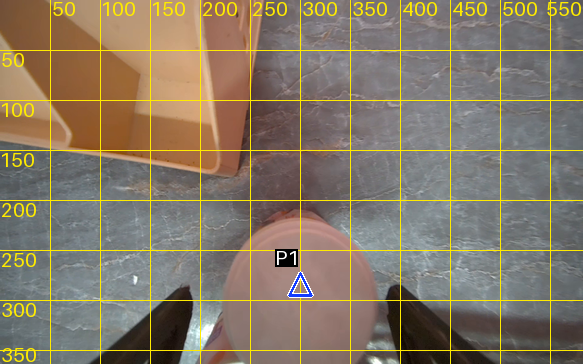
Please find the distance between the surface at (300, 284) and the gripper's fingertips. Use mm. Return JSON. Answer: {"estimate_mm": 15}
